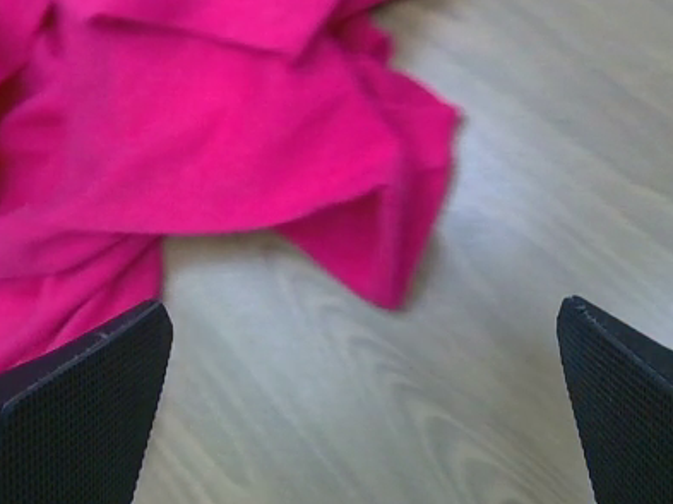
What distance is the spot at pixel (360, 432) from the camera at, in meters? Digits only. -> 0.280
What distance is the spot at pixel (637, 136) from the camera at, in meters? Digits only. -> 0.261
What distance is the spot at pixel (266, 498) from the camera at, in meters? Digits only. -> 0.289
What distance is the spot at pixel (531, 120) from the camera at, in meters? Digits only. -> 0.277
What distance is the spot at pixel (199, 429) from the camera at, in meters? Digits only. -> 0.305
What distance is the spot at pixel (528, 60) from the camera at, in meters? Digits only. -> 0.281
